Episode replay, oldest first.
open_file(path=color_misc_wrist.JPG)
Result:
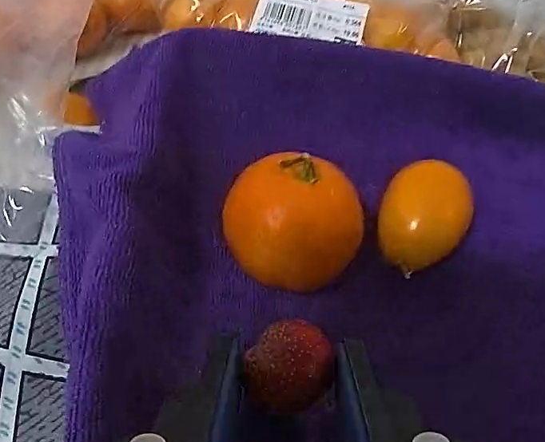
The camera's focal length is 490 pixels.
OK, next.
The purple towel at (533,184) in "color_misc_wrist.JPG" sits 20.7 cm from the camera.
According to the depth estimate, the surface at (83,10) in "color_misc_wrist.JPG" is 19.6 cm from the camera.
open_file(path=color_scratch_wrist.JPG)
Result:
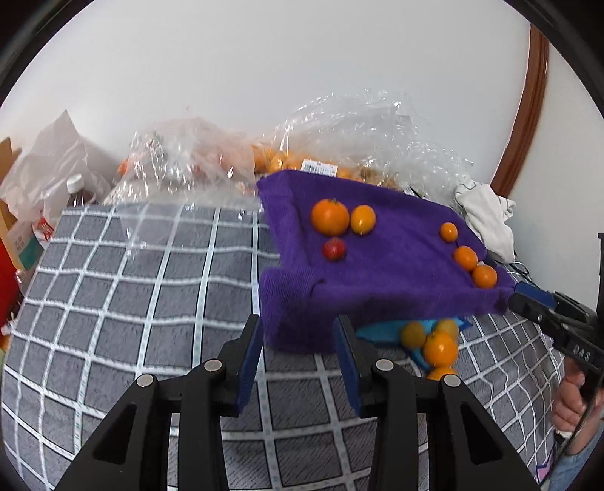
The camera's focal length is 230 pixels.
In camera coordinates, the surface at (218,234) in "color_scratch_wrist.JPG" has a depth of 22.4 cm.
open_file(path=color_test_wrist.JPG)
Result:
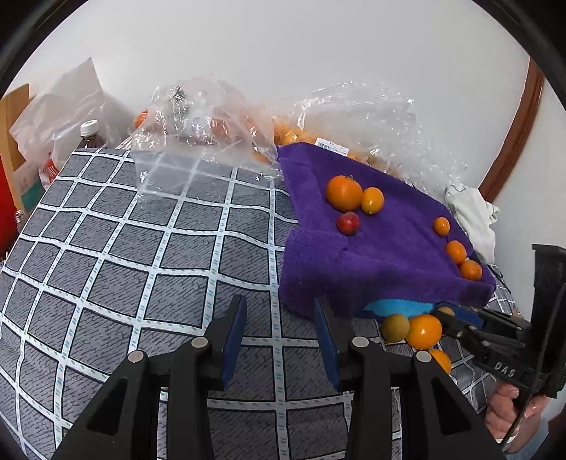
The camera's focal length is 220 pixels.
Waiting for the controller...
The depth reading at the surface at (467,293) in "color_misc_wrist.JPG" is 16.2 cm.
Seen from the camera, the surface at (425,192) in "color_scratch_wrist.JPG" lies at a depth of 38.2 cm.
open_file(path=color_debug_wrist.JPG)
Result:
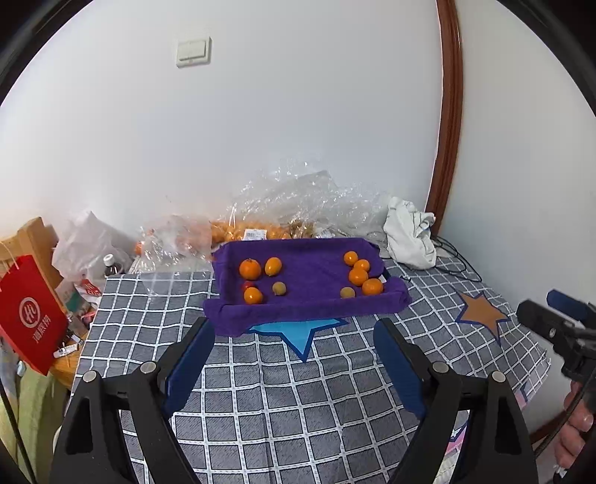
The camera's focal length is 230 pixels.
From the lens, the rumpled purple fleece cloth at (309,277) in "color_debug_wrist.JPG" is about 46.9 cm away.
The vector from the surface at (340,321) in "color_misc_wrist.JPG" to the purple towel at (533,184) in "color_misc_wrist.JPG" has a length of 12.6 cm.
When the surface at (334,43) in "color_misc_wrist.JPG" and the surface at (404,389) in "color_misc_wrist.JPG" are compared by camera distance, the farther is the surface at (334,43) in "color_misc_wrist.JPG".
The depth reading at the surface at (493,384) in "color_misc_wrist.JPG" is 14.0 cm.
